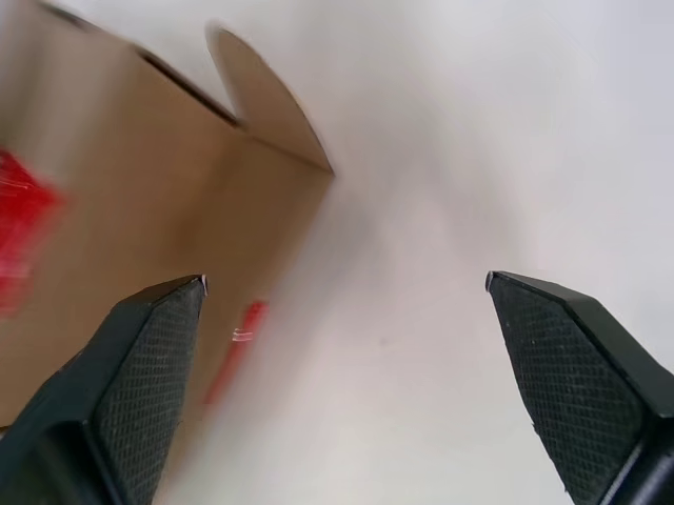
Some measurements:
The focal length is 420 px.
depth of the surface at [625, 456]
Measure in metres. 0.06 metres
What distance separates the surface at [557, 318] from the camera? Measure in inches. 3 inches
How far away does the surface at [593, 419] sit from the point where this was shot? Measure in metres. 0.07 metres
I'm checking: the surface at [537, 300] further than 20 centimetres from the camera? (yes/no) No
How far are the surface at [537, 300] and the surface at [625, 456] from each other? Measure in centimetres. 3 centimetres
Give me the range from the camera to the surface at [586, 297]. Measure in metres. 0.08 metres
